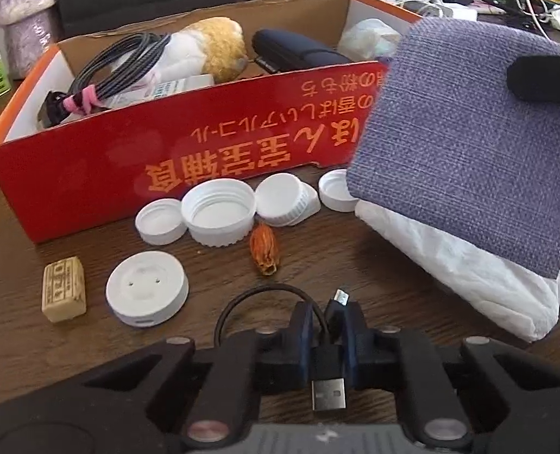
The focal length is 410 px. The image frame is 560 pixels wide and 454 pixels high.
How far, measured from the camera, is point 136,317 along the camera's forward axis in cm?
17.2

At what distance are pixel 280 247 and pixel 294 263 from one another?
0.014m

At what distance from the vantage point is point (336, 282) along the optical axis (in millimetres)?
191

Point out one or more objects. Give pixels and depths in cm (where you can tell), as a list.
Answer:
- dark case [299,55]: 28.5 cm
- box [179,171]: 22.4 cm
- cork [65,291]: 18.1 cm
- plush toy [217,46]: 30.4 cm
- short black USB cable [331,372]
- white round disc [146,288]: 18.3 cm

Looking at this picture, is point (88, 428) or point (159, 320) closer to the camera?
point (88, 428)

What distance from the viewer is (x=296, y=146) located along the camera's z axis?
239 mm

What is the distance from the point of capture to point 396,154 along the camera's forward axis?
163 millimetres

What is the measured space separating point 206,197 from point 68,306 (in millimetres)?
94

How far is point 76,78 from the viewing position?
0.902 ft

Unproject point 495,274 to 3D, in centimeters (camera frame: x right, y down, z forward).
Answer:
(8.7, 2.0, 14.8)

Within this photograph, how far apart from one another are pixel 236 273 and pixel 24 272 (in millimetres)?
133

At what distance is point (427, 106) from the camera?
0.154 m

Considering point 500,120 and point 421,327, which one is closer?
point 500,120

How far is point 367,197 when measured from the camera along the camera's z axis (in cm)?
17.1

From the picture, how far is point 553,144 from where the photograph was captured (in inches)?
5.00

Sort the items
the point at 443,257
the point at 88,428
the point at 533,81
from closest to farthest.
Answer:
the point at 88,428, the point at 533,81, the point at 443,257

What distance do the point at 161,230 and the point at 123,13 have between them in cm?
43.3

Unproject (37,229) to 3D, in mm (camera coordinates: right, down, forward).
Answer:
(-148, 3, 215)
